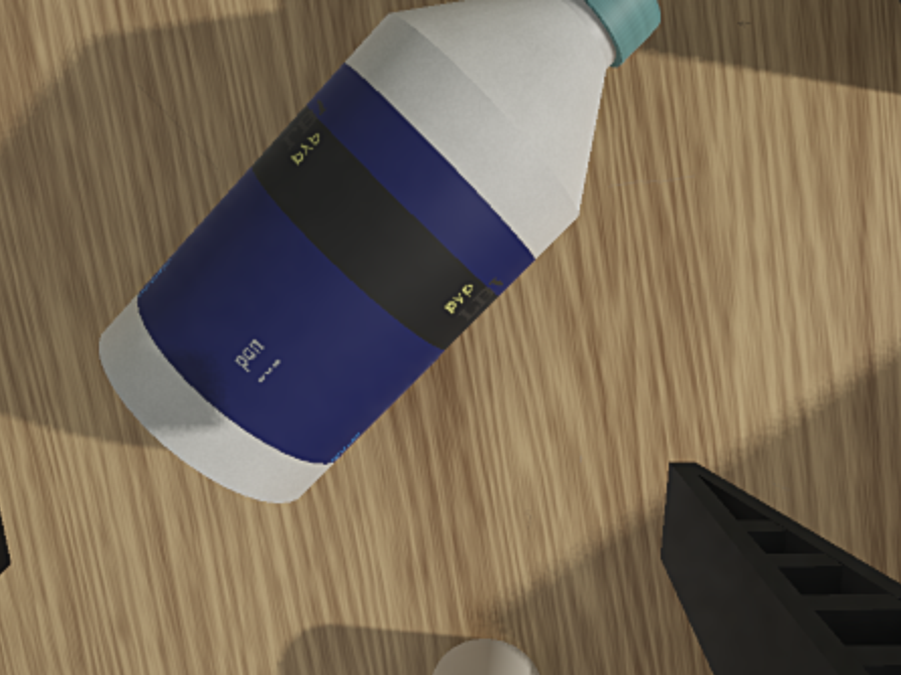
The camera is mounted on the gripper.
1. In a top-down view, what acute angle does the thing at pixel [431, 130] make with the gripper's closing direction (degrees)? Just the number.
45
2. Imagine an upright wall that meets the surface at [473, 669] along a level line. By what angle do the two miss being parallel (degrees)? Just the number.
0
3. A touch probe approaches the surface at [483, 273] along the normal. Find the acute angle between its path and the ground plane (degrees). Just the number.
33
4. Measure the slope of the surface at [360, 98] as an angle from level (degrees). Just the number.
31
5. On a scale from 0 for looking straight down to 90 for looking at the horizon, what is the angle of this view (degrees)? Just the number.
7
